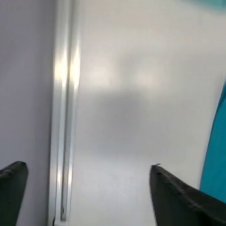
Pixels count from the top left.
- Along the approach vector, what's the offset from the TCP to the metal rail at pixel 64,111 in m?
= 0.197
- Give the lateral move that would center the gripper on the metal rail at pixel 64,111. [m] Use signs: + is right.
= -0.045
